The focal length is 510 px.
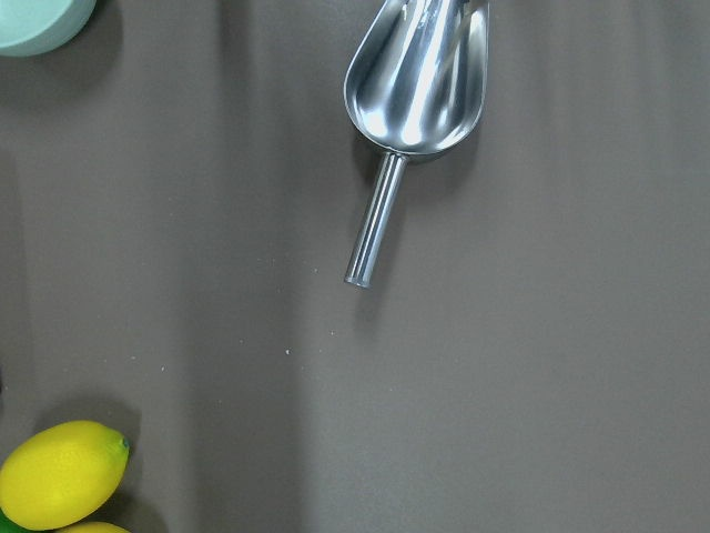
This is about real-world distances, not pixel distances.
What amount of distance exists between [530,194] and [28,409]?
42.9 centimetres

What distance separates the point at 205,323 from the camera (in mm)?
402

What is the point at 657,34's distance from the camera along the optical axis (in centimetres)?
40.1

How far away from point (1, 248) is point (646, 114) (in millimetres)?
519

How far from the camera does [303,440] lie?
39.8 cm

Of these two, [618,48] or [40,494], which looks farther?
[618,48]

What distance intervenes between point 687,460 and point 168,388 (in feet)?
1.328

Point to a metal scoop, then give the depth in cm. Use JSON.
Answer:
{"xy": [422, 78], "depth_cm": 38.2}

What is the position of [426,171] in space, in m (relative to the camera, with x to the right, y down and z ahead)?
(0.055, -0.073, 0.402)

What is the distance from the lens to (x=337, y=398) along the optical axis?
1.308 feet

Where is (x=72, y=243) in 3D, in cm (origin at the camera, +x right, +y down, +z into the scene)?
(-22.5, -1.7, 40.7)

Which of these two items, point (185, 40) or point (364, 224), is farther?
point (185, 40)

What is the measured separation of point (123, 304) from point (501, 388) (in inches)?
11.91

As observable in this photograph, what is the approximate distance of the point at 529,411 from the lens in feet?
1.296

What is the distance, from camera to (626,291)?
1.299 feet

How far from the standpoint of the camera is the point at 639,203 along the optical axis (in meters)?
0.397

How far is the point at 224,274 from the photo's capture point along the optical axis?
403 millimetres
